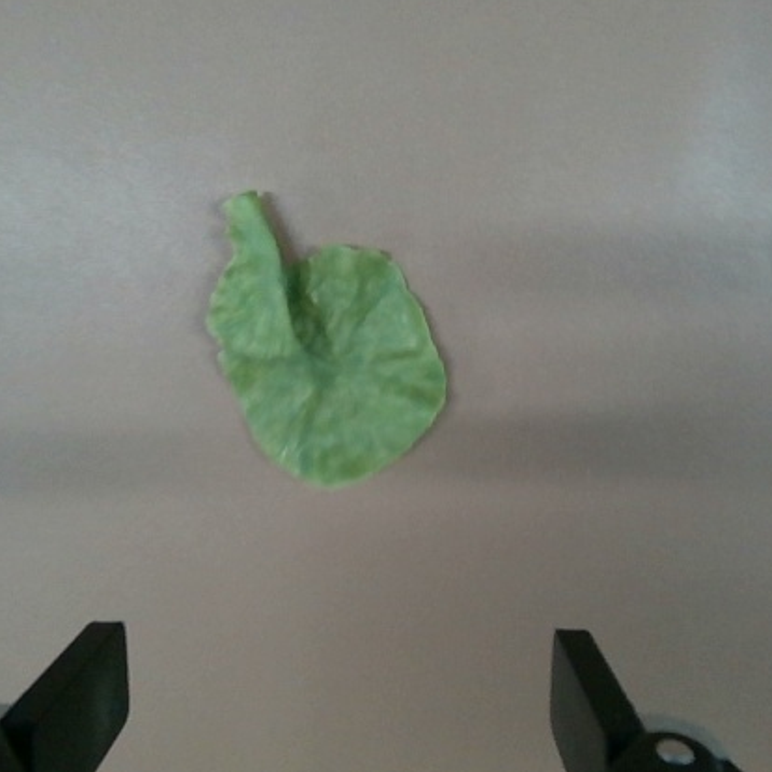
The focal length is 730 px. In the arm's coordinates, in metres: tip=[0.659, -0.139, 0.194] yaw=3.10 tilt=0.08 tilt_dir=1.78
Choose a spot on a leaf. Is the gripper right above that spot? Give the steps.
Leaf: at (329, 358)
Where the gripper would land: (357, 449)
Error right in the image ~ -0.012 m
Error up in the image ~ 0.046 m
Image right, in the arm's axes = (cos(yaw), sin(yaw)) = (cos(3.10), sin(3.10)) = (-0.999, 0.042)
Image up, in the arm's axes = (-sin(yaw), cos(yaw)) = (-0.042, -0.999)
Move = error right * image right + error up * image up = -0.012 * (-0.999, 0.042) + 0.046 * (-0.042, -0.999) = (0.010, -0.046) m
New position = tip + move = (0.659, -0.139) + (0.010, -0.046) = (0.669, -0.185) m
Length of the move = sqrt(0.010**2 + (-0.046)**2) = 0.047 m
Lined up (within 0.02 m)? 0.047 >= 0.02, so no
